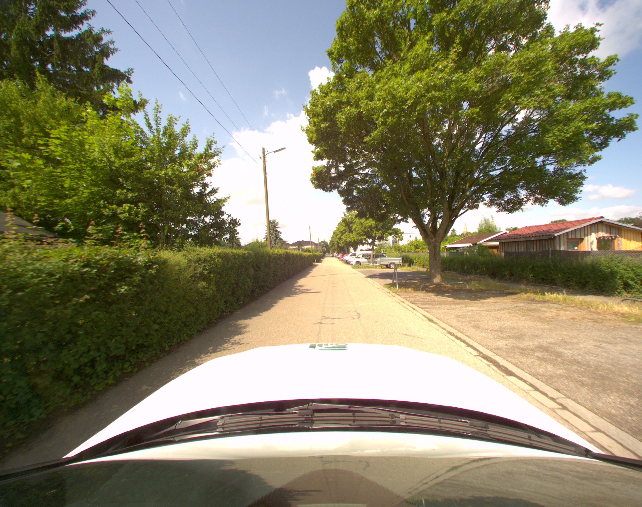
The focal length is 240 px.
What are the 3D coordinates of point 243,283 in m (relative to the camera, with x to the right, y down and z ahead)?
(-2.48, 0.95, 7.31)

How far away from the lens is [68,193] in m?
6.35

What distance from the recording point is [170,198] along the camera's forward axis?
21.9 ft

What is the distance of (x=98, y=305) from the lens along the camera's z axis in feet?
9.56

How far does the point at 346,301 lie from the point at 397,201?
4.97m

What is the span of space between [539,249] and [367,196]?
10341 millimetres

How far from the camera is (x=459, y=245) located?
21299 mm

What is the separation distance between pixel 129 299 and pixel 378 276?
13287 millimetres

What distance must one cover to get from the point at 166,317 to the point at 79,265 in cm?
168

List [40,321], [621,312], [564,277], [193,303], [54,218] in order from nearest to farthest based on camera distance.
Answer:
[40,321], [193,303], [621,312], [54,218], [564,277]

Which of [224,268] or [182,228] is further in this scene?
[182,228]

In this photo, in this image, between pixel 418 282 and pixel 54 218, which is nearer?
pixel 54 218

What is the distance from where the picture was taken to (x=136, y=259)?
3.44 m

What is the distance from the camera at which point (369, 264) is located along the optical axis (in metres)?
27.6

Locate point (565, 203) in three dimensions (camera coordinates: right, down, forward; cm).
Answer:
(865, -172, 866)

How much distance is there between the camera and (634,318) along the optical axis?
4997mm

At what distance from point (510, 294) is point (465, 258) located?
875 cm

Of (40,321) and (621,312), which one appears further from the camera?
(621,312)

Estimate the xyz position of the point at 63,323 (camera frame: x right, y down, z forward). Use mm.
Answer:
(-2769, 740, 2534)

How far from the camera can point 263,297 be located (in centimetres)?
827

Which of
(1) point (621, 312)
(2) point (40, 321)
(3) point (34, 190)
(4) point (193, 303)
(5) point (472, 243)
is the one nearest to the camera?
(2) point (40, 321)

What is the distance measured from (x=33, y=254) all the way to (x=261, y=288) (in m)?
7.22

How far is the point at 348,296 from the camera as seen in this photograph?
27.2 ft
